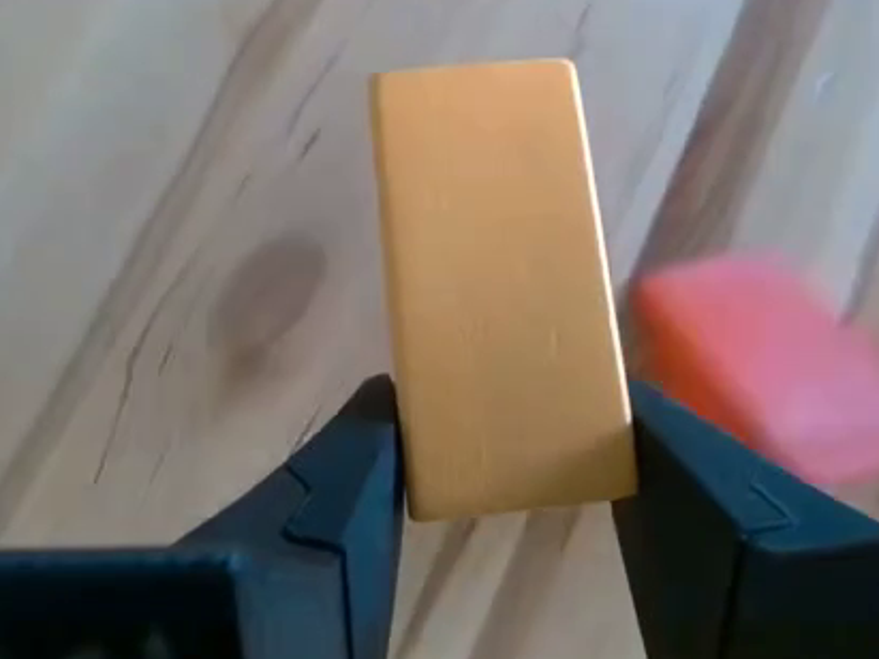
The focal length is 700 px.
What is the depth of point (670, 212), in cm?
14.8
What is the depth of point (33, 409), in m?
0.133
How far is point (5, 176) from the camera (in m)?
0.145
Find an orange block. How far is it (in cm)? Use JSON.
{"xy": [499, 287], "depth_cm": 8.7}
